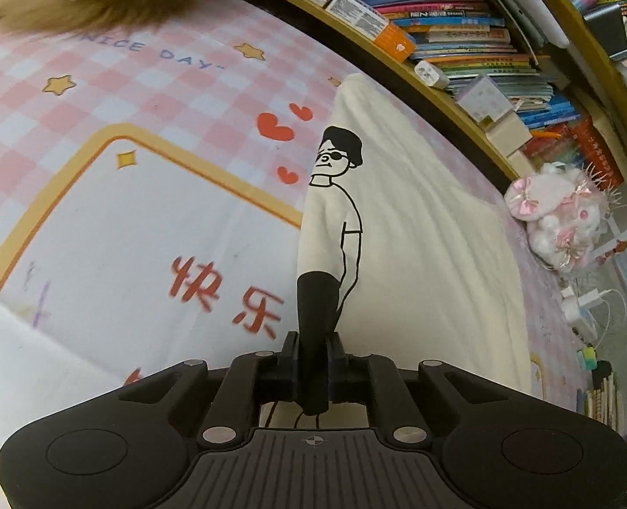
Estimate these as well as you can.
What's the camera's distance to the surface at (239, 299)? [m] about 0.162 m
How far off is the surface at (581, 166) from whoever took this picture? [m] about 0.484 m
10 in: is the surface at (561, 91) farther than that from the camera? yes
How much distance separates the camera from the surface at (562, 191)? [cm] about 41.7 cm
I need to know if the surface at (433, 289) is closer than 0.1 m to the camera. no
